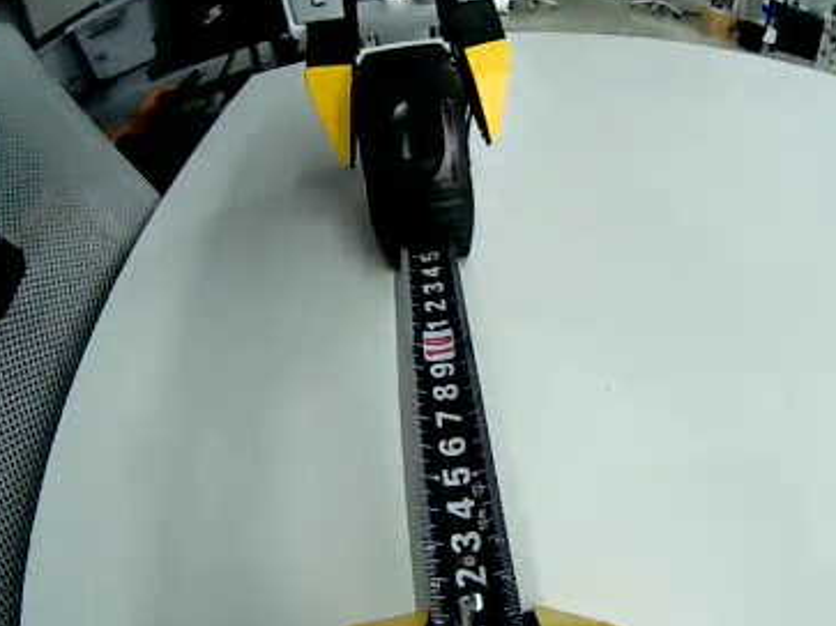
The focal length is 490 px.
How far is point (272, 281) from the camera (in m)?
0.215
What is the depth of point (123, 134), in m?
0.691
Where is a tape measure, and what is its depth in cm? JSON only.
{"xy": [466, 574], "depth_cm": 11.9}
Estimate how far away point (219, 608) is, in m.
0.128
